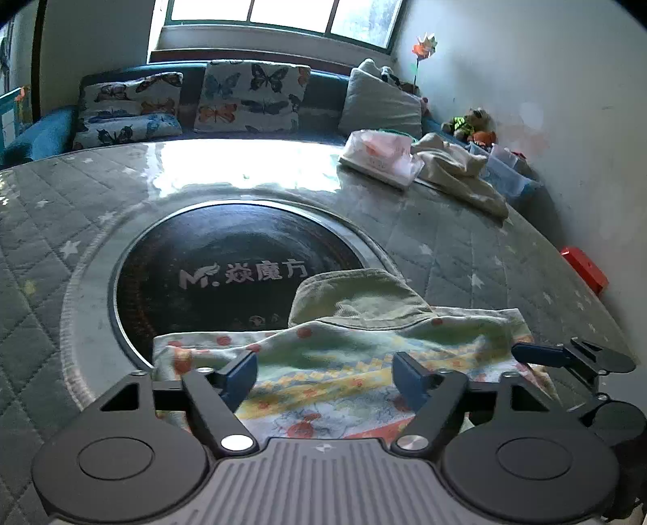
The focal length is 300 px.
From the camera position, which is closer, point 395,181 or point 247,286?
point 247,286

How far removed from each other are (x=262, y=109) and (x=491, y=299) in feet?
5.346

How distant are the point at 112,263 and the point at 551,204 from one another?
1901 mm

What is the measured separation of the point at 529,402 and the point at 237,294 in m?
0.213

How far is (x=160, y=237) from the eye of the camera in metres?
0.259

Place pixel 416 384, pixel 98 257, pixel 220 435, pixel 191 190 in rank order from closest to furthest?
pixel 220 435
pixel 416 384
pixel 98 257
pixel 191 190

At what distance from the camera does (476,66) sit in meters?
1.524

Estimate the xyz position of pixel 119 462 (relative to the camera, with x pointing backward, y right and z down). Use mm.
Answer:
(-44, -43, 37)

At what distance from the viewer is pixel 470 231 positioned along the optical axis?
0.417m

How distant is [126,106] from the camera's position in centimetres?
111.8

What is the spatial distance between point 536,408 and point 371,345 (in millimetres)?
136

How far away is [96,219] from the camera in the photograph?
0.823 ft

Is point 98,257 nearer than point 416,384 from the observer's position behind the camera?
No

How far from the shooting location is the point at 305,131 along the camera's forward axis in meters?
1.652

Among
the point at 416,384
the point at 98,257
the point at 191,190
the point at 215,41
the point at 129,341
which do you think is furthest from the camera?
the point at 215,41

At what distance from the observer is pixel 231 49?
1523 millimetres

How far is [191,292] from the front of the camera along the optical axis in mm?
224

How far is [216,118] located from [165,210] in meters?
1.439

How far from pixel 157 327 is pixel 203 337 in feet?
0.133

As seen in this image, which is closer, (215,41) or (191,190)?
(191,190)

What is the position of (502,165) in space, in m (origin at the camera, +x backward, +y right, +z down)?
(-1.330, 0.958, -0.641)

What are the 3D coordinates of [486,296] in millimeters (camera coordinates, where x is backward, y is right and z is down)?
(-305, 182, 14)

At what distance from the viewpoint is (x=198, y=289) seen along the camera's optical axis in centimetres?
22.8
